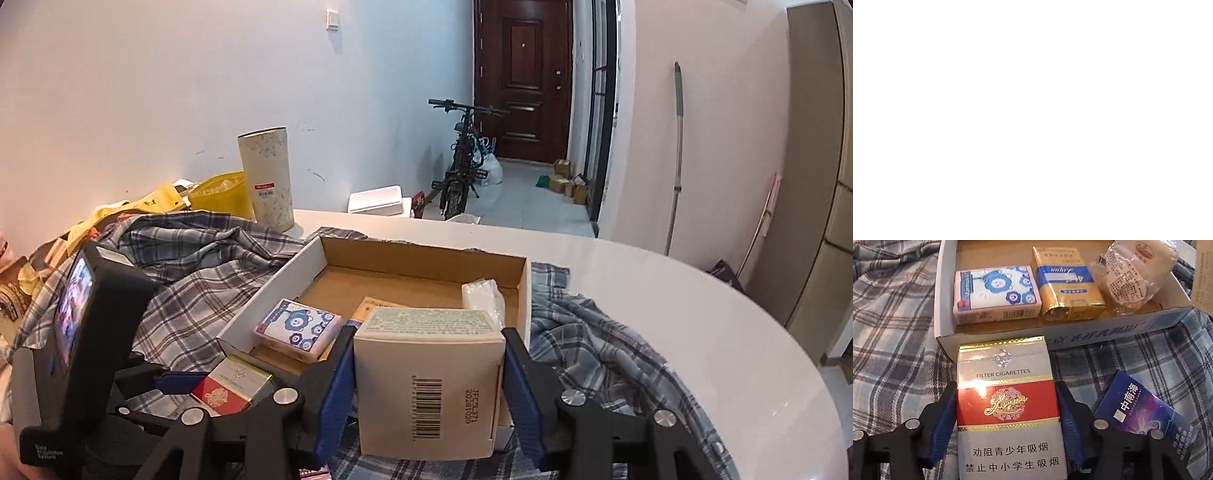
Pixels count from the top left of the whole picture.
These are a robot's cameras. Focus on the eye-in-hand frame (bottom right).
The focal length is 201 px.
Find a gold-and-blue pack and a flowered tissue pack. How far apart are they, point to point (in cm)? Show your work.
Gold-and-blue pack: pixel (1067, 284), depth ≈ 16.9 cm
Flowered tissue pack: pixel (995, 294), depth ≈ 15.9 cm
Offset across the image ≈ 6.4 cm
Depth offset = 16.9 - 15.9 = 1.0 cm
Distance = √(offset across the image² + depth offset²) = √(6.4² + 1.0²) = 6.5 cm
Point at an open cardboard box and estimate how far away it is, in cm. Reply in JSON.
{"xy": [944, 270], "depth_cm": 16.3}
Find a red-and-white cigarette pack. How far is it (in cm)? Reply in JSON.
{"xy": [1007, 406], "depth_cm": 10.2}
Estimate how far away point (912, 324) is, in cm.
17.7
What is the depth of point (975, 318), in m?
0.159
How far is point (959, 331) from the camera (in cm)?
16.2
